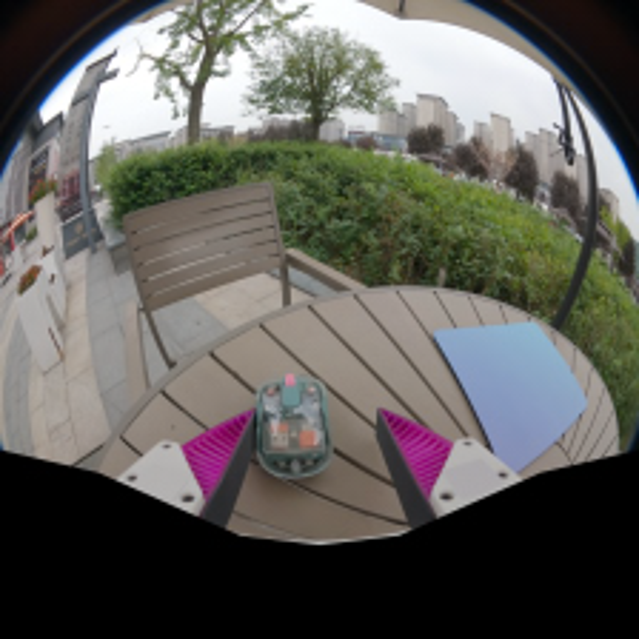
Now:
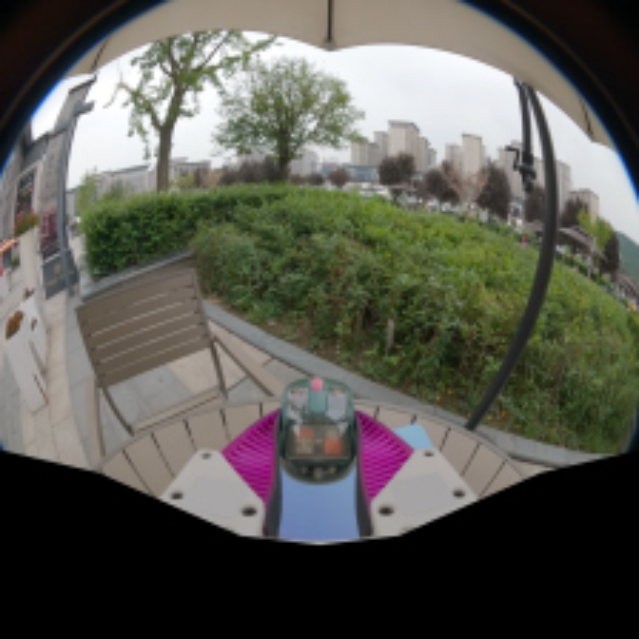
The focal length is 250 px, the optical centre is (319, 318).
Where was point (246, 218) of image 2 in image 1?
[288, 167]
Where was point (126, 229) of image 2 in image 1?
[159, 178]
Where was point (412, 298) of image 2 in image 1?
[463, 249]
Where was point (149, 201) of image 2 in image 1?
[183, 152]
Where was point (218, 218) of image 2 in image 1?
[255, 170]
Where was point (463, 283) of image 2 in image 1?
[511, 241]
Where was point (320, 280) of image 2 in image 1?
[371, 227]
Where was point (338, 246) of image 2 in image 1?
[388, 196]
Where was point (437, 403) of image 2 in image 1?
hidden
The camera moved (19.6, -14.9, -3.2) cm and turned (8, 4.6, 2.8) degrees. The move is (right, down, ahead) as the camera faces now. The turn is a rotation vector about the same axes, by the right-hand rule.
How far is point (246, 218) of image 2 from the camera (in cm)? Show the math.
Same point in image 1: (288, 167)
Lens distortion: too large to triangulate
Depth by eye ≈ 255.4 cm
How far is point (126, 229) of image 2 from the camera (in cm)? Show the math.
Same point in image 1: (159, 178)
Lens distortion: too large to triangulate
Depth by eye ≈ 207.4 cm
